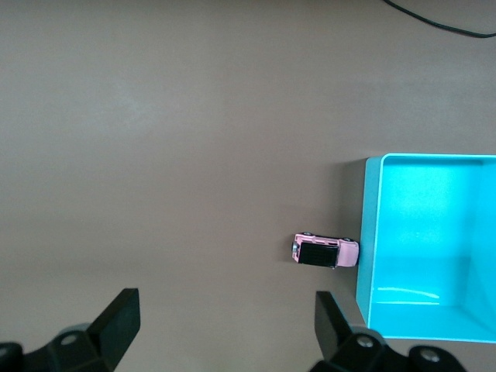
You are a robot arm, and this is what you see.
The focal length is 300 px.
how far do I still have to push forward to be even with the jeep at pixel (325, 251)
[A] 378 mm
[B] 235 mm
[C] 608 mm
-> A
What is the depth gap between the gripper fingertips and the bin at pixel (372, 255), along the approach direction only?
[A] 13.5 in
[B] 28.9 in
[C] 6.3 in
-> A
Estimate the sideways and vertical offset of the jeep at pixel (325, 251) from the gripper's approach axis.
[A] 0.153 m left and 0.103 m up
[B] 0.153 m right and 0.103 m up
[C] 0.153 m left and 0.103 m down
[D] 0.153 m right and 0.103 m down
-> D
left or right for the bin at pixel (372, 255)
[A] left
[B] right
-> B
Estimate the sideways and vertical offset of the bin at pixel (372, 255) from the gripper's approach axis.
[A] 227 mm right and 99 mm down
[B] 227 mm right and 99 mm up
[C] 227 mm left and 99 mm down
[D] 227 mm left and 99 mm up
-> A
